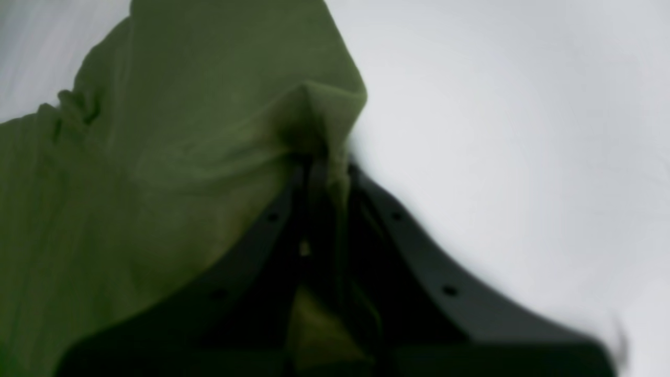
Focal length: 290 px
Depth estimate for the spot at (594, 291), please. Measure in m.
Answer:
That's 0.104 m.
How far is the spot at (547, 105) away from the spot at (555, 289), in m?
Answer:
Around 0.074 m, point to point.
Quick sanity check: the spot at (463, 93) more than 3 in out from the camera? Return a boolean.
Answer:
true
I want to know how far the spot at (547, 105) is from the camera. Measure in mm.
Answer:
The depth is 119 mm.
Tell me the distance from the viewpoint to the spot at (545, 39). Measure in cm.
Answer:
Roughly 12.4 cm.
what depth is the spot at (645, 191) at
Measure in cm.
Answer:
10.5 cm.
